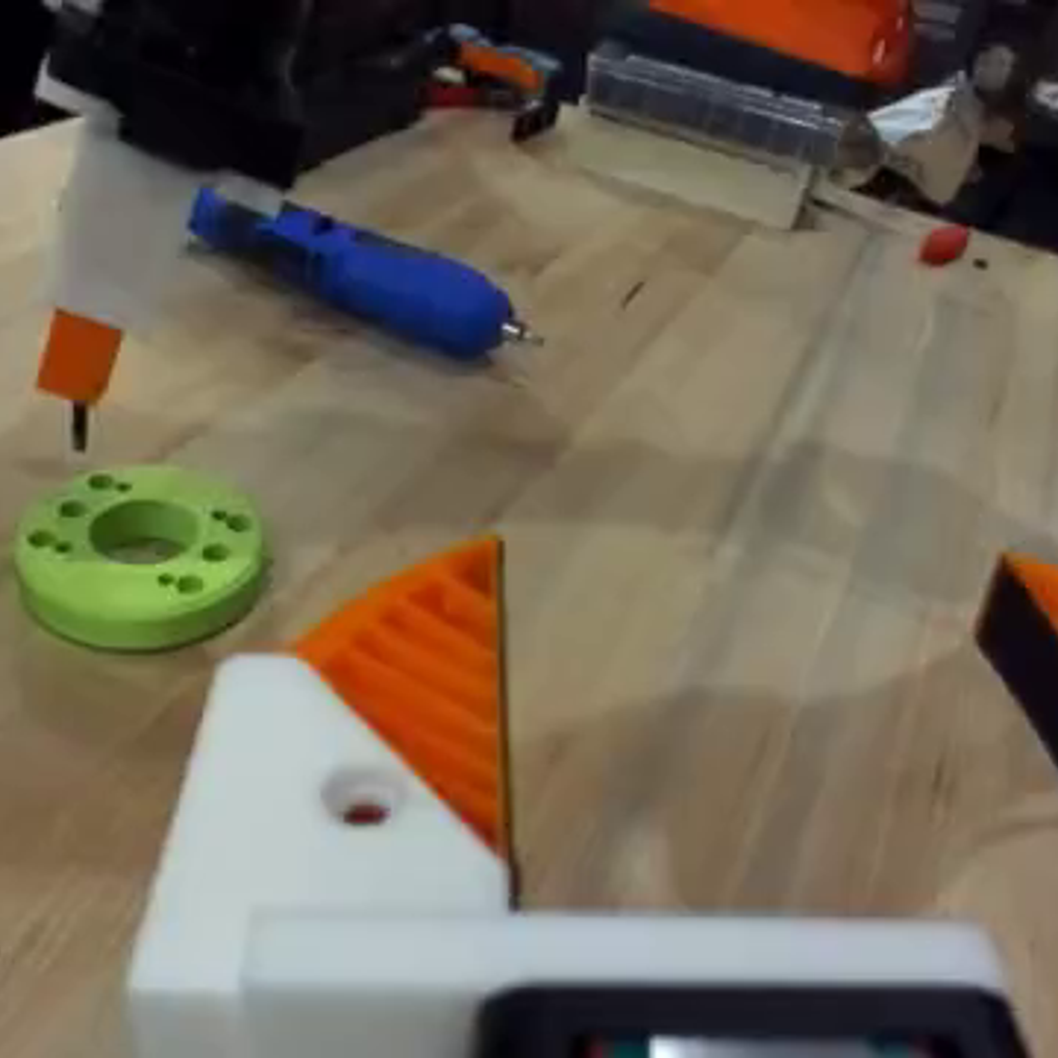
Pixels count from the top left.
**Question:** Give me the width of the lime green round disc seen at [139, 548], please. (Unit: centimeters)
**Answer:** Close to 8.4 cm.

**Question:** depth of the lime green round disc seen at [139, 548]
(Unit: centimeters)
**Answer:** 41.4 cm or so.

